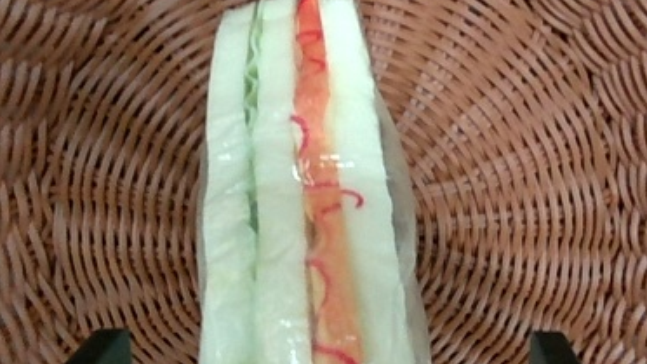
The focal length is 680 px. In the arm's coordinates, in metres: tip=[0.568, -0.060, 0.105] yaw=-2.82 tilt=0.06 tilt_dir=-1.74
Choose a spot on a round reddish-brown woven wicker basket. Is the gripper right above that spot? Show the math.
Round reddish-brown woven wicker basket: at (588, 100)
Where the gripper would land: (335, 342)
Offset right in the image ≈ 0.092 m
Offset up in the image ≈ 0.051 m
Image right, in the arm's axes = (cos(yaw), sin(yaw)) = (cos(-2.82), sin(-2.82)) = (-0.949, -0.316)
Image up, in the arm's axes = (-sin(yaw), cos(yaw)) = (0.316, -0.949)
Move = offset right × image right + offset up × image up = 0.092 × (-0.949, -0.316) + 0.051 × (0.316, -0.949) = (-0.071, -0.077) m
Target = tip + move = (0.568, -0.060) + (-0.071, -0.077) = (0.497, -0.137) m
Length of the move = √((-0.071)² + (-0.077)²) = 0.105 m
Lined up (within 0.02 m)? 0.105 ≥ 0.02, so no
